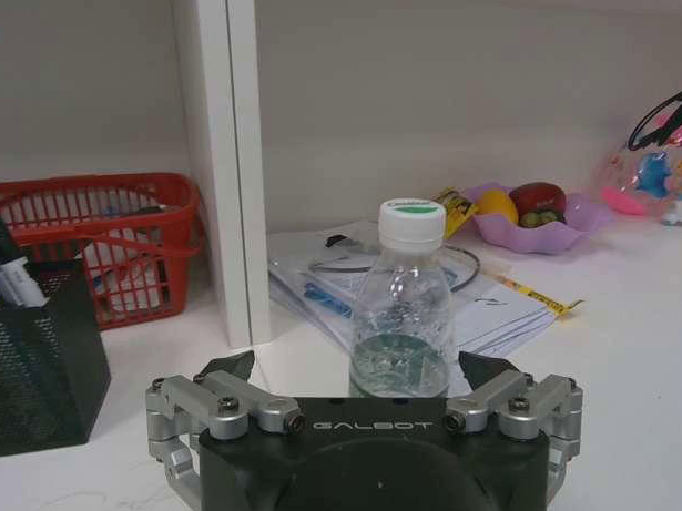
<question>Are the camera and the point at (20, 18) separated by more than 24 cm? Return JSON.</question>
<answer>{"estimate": true}</answer>
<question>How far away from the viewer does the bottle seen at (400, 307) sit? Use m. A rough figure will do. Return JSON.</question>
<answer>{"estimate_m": 0.21}</answer>
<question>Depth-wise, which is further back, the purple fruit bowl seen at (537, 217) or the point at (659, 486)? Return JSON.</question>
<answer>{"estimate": "purple fruit bowl seen at (537, 217)"}</answer>
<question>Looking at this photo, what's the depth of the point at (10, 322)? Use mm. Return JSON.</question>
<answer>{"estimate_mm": 245}</answer>
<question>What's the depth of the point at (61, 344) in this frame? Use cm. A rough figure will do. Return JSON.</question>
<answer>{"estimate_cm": 26}</answer>
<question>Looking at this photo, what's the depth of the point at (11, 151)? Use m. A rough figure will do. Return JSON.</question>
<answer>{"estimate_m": 0.46}</answer>
